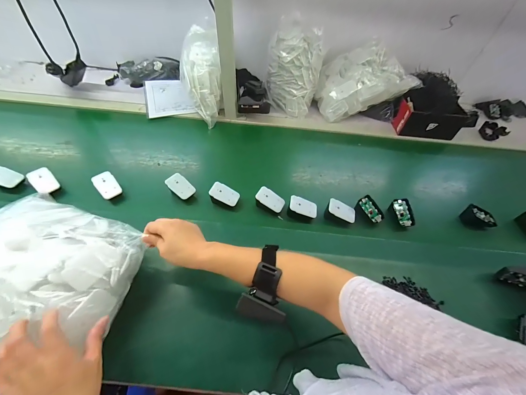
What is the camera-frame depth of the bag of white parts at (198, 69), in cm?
71.4
